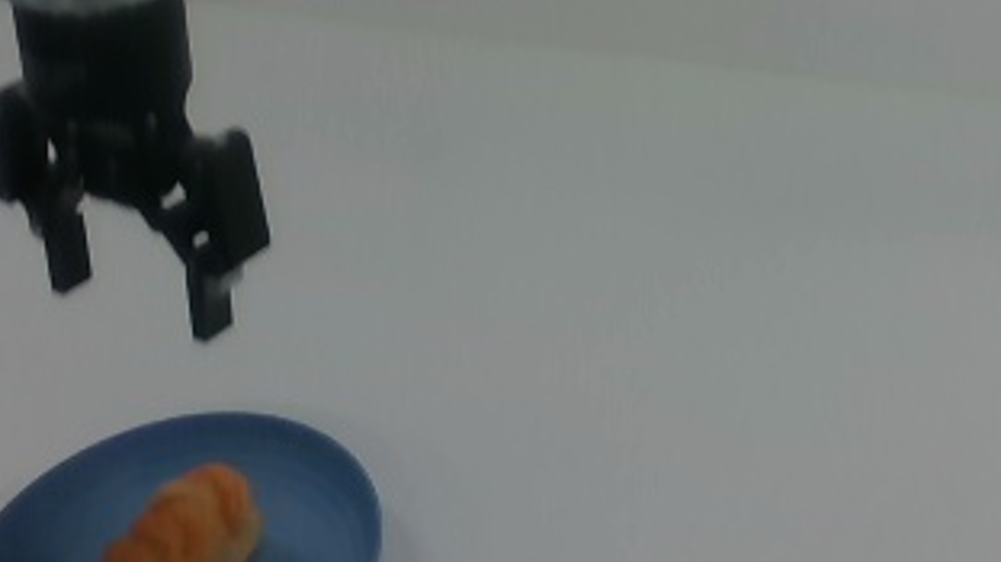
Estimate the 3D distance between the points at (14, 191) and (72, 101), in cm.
10.8
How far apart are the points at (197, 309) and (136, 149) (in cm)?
8.1
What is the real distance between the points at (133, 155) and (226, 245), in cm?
6.1
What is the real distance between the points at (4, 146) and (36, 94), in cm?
7.8
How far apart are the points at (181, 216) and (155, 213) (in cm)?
1.2
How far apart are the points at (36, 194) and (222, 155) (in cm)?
12.3
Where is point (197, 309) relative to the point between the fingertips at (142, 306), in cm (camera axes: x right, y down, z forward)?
3.3, -0.2, -4.0
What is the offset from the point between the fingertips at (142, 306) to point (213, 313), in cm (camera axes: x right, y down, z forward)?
4.0, 0.0, -3.9
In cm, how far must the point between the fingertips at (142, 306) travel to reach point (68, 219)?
5.6
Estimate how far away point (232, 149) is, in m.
0.866
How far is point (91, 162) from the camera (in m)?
0.899
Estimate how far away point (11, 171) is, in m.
0.935
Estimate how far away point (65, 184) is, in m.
0.909
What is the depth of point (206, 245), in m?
0.883
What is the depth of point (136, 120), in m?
0.870
